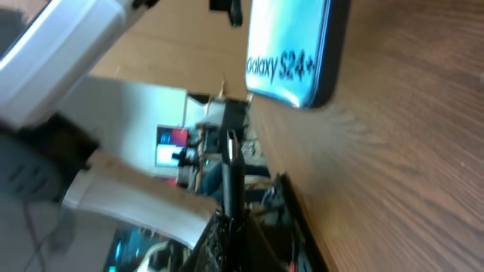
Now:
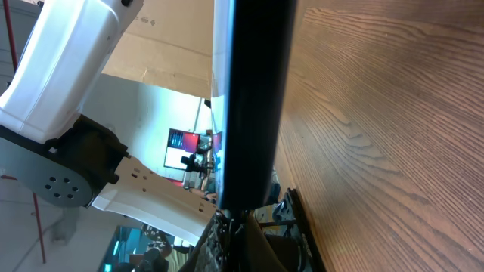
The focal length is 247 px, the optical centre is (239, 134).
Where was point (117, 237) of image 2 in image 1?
[118, 240]
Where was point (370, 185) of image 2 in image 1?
[359, 161]
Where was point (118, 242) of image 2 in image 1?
[119, 244]
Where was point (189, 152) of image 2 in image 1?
[179, 147]
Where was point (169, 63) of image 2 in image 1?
[142, 56]
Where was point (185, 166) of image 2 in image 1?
[177, 162]
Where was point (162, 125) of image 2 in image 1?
[149, 123]
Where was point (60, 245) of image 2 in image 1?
[59, 254]
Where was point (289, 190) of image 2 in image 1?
[278, 175]
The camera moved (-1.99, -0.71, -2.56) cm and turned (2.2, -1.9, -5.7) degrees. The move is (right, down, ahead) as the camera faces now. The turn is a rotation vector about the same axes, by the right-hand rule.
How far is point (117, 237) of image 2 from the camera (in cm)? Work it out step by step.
In image 1: (118, 240)
Lens distortion: small
With the camera's turn undone = (118, 240) rotated by (-2.2, 1.9, 5.7) degrees = (116, 237)
Shift in x = 116 - 117 = -1 px, too small to triangulate
Depth by eye ≈ 381.1 cm
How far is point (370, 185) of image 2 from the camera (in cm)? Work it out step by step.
In image 1: (359, 161)
Lens distortion: small
With the camera's turn undone = (359, 161) rotated by (-2.2, 1.9, 5.7) degrees = (366, 184)
Shift in x = 366 - 370 = -4 px, too small to triangulate
Depth by eye ≈ 33.2 cm
